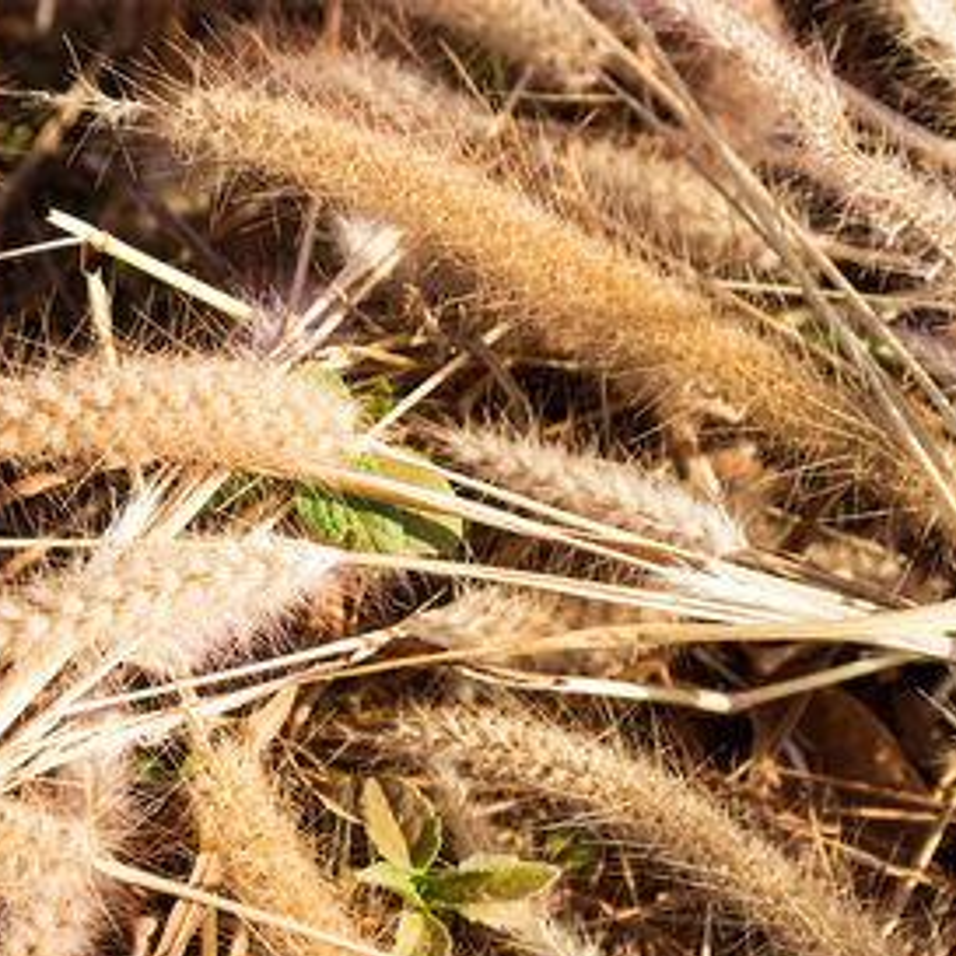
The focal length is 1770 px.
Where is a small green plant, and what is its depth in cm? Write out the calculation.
Pixel: (442, 887)
Opposite edges: (362, 786), (492, 926)
Span in the image = sqrt((492 - 362)**2 + (926 - 786)**2) = 191 px
Actual span ~ 3.1 cm
Distance = focal length * actual span / span in the image = 1770 * 3.1 / 191 = 28.7 cm
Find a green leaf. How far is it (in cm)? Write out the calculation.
Pixel: (379, 516)
Opposite edges: (299, 506), (463, 523)
Span in the image = sqrt((463 - 299)**2 + (523 - 506)**2) = 165 px
Actual span ~ 2.7 cm
Distance = focal length * actual span / span in the image = 1770 * 2.7 / 165 = 29.0 cm
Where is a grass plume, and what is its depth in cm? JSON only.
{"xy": [131, 418], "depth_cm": 26.3}
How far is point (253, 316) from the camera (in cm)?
31.7
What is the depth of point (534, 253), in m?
0.290
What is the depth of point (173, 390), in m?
0.266
